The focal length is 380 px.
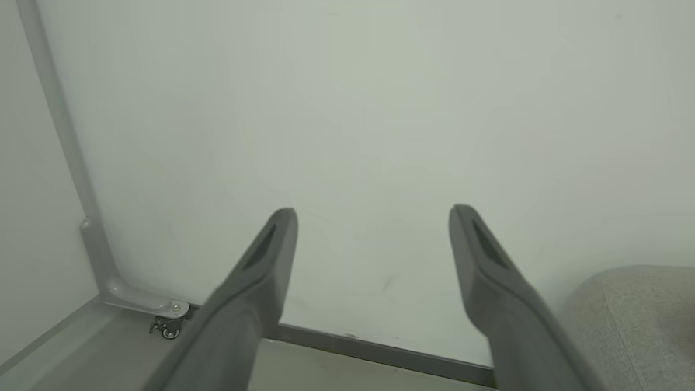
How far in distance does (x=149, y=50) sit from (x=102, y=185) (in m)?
0.315

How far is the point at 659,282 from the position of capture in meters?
0.395

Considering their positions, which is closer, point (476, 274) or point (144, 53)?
point (476, 274)

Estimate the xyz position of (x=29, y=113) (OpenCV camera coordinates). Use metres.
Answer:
(-0.545, -0.140, 0.651)

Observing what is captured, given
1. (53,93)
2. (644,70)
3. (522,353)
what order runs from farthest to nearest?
(53,93), (644,70), (522,353)

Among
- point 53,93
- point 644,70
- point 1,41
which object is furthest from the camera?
point 53,93

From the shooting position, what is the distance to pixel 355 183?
1.952 feet

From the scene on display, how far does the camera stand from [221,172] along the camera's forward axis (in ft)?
2.187

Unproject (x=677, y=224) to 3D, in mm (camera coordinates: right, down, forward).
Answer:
(417, 36, 466)

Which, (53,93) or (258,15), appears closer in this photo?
(258,15)

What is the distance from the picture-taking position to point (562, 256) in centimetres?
53.6

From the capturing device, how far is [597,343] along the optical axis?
1.236ft

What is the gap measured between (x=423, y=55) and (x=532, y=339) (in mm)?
469

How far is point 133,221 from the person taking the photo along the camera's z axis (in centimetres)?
78.3

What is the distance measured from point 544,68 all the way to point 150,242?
2.532 feet

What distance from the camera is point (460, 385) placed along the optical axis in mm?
697

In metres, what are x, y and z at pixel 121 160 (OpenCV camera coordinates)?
(-0.426, -0.066, 0.726)

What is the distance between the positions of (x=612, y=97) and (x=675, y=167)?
0.117 metres

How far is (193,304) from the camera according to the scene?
83.9 cm

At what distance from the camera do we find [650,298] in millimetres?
379

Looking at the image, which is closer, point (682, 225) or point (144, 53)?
point (682, 225)

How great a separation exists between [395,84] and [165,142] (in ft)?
1.386

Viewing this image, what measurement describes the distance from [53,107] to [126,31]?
8.71 inches
